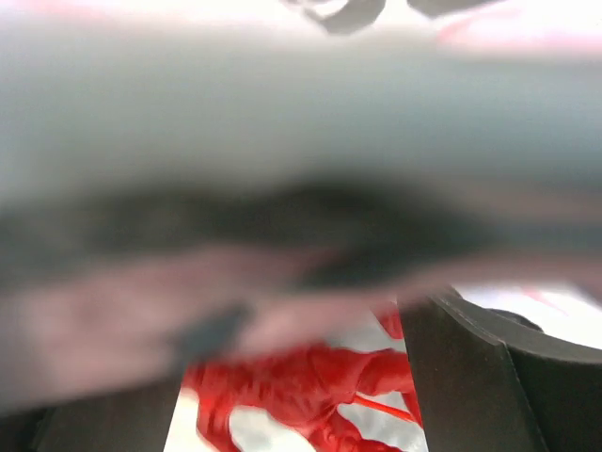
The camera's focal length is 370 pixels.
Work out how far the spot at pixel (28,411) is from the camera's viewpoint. About 0.059 m.
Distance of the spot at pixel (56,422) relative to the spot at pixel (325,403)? About 0.119 m.
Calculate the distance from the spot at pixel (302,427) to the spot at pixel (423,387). About 0.074 m.
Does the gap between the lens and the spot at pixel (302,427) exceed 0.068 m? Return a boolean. True
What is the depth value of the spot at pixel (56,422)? About 0.064 m.
